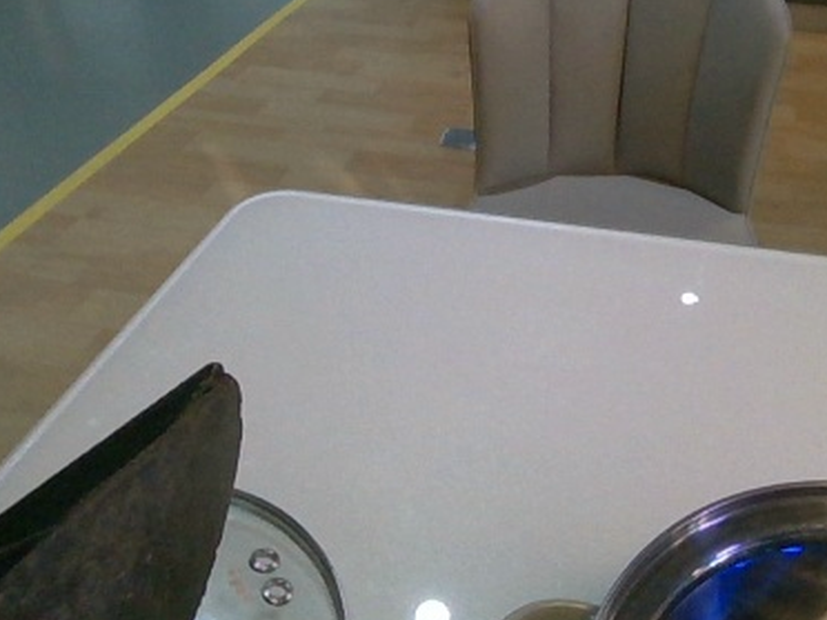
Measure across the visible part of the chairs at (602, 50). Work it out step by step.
Actual size ≈ 46.2 cm
Opposite edges: (469, 34), (780, 72)
Size in the image = √((780 − 469)² + (72 − 34)²) = 313 px
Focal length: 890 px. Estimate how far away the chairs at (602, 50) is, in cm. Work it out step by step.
Distance from the camera = focal length × actual size ÷ size in the image = 890 × 46.2 ÷ 313 = 131.4 cm
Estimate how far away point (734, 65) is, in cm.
132.2
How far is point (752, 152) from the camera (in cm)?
135.3
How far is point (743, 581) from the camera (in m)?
0.37
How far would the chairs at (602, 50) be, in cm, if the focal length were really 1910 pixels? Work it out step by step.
Distance from the camera = focal length × actual size ÷ size in the image = 1910 × 46.2 ÷ 313 = 281.9 cm
